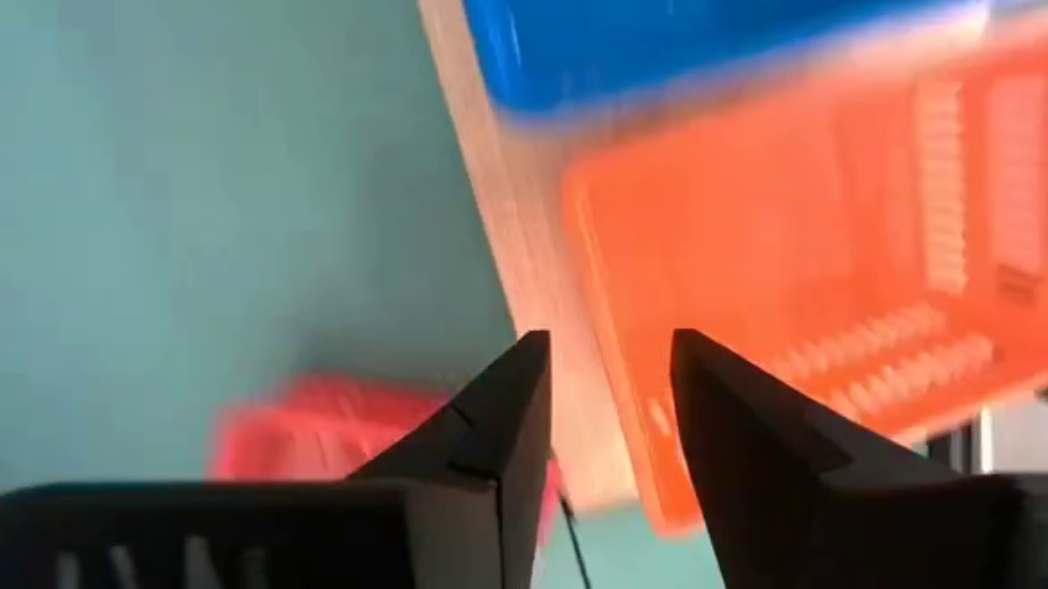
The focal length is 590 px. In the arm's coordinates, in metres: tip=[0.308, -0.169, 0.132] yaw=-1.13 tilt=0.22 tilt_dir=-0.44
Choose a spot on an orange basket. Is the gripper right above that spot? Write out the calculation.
Orange basket: at (862, 212)
Where the gripper would land: (552, 254)
Offset right in the image ≈ 0.130 m
Offset up in the image ≈ 0.011 m
Image right, in the arm's axes = (cos(yaw), sin(yaw)) = (cos(-1.13), sin(-1.13)) = (0.427, -0.904)
Image up, in the arm's axes = (-sin(yaw), cos(yaw)) = (0.904, 0.427)
Move = offset right × image right + offset up × image up = 0.130 × (0.427, -0.904) + 0.011 × (0.904, 0.427) = (0.065, -0.113) m
Goal = tip + move = (0.308, -0.169) + (0.065, -0.113) = (0.373, -0.282) m
Length of the move = √(0.065² + (-0.113)²) = 0.130 m
Lined up (within 0.02 m)? 0.130 ≥ 0.02, so no
